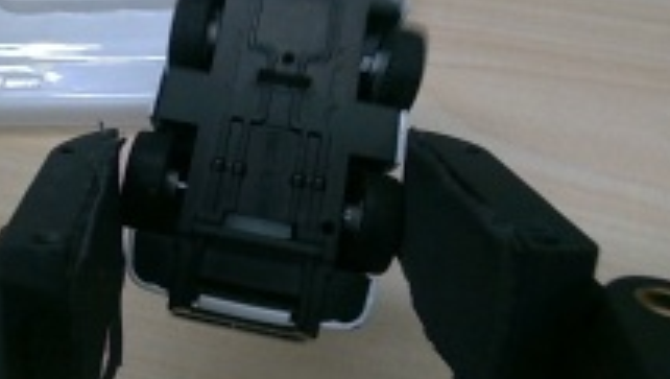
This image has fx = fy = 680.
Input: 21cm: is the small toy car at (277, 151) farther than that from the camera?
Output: No.
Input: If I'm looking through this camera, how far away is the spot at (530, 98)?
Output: 20.4cm.
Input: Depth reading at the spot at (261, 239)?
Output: 9.2cm.
